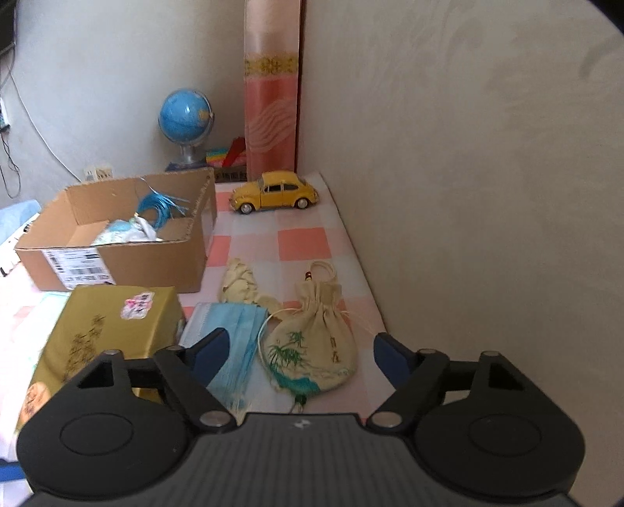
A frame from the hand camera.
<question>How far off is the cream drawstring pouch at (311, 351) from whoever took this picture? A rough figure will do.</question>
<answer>21 cm</answer>
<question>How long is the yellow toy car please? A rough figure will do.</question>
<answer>11 cm</answer>
